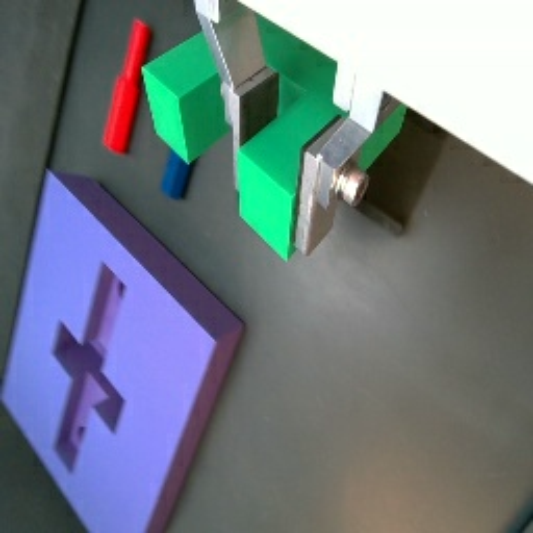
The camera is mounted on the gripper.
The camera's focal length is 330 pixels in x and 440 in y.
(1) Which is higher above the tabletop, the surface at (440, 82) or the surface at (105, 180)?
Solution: the surface at (440, 82)
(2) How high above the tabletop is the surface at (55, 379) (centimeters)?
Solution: approximately 5.4 centimeters
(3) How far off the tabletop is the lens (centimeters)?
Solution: approximately 27.1 centimeters
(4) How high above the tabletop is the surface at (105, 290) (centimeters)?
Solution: approximately 4.1 centimeters
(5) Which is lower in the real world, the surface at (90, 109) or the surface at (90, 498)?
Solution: the surface at (90, 109)
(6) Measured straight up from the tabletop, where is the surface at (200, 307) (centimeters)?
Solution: approximately 3.4 centimeters
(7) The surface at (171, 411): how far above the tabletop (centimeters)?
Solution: approximately 5.3 centimeters
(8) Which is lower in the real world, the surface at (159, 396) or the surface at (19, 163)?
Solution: the surface at (19, 163)
